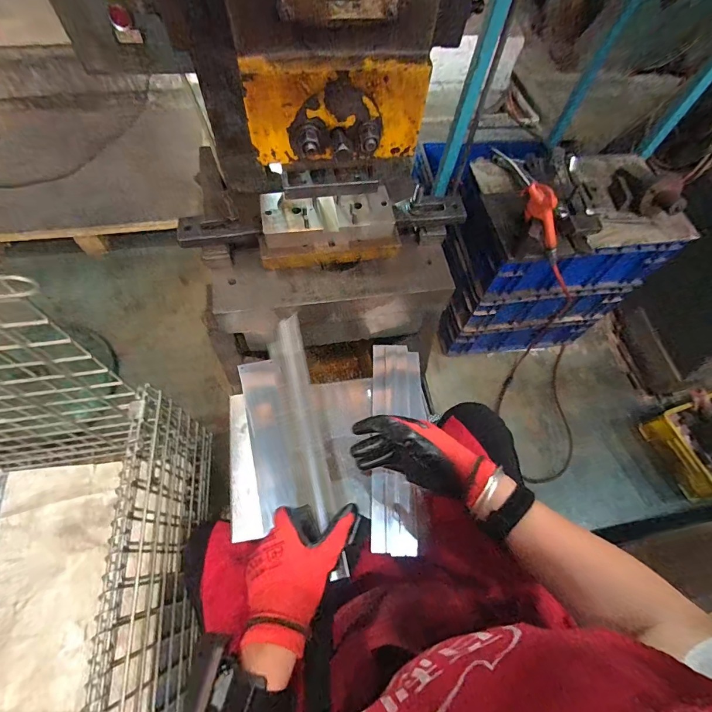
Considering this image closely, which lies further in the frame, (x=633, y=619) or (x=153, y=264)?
(x=153, y=264)

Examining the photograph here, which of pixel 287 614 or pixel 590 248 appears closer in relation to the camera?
pixel 287 614

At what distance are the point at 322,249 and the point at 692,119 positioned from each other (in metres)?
1.161

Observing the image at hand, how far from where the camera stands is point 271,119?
0.357 meters

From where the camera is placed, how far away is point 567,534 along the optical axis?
1.223 feet

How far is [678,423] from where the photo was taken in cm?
112.0

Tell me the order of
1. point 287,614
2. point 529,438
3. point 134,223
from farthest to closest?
point 134,223 → point 529,438 → point 287,614

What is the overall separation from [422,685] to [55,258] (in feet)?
4.931

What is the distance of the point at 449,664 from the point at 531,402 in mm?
1069

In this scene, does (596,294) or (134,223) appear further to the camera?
(134,223)

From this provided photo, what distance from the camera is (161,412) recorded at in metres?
0.754

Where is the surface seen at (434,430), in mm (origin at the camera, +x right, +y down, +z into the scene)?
(91, 87, 449)

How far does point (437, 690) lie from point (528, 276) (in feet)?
2.897

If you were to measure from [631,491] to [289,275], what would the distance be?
115.9cm

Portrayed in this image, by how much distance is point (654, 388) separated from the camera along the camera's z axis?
1198 mm

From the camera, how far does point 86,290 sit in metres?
1.253

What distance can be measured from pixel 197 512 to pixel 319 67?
34.31 inches

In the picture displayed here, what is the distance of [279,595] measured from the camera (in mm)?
362

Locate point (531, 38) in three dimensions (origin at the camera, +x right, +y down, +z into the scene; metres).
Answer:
(0.929, -1.674, 2.043)

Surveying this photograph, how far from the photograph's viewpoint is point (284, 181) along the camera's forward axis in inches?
18.56

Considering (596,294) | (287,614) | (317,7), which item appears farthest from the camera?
(596,294)

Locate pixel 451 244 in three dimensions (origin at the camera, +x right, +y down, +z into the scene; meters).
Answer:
(0.274, -0.319, 1.107)

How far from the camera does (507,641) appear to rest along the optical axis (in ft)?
0.874
